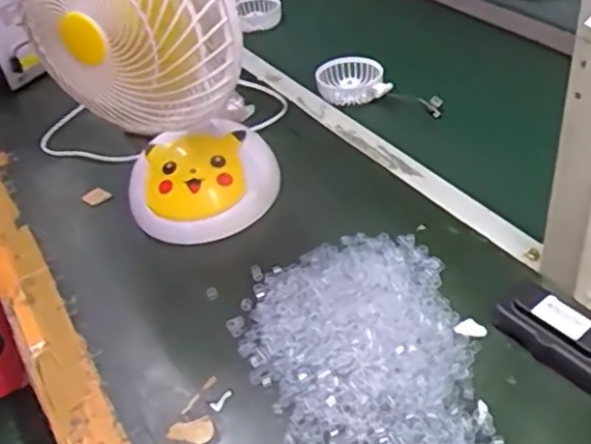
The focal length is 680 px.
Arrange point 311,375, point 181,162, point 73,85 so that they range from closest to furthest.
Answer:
1. point 311,375
2. point 73,85
3. point 181,162

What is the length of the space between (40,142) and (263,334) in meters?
0.442

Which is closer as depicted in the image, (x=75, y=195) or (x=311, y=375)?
(x=311, y=375)

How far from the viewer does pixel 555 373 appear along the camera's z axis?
51.3 centimetres

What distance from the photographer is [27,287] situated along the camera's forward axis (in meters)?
0.662

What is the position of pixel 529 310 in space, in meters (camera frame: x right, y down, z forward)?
(0.183, 0.069, 0.528)

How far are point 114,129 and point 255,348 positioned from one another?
41.3 centimetres

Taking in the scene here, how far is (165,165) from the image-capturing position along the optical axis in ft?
2.206

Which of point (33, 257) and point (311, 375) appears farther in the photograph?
point (33, 257)

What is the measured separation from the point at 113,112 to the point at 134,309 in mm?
184

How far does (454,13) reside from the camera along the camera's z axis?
1233 mm

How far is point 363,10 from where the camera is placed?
131.2cm

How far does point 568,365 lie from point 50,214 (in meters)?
0.541

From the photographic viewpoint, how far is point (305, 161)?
2.644 feet

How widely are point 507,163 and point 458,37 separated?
0.258 meters

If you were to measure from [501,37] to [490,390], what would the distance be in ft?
2.839

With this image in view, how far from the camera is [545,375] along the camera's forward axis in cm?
51.3

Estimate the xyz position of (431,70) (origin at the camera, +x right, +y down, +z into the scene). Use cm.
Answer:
(25.4, -28.2, 124.8)

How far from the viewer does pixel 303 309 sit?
0.579 metres

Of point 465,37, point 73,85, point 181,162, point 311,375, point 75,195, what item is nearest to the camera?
point 311,375

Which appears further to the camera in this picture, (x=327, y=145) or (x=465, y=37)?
(x=465, y=37)

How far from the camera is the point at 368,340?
53.6 centimetres

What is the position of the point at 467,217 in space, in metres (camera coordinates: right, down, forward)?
(0.170, -0.005, 0.668)
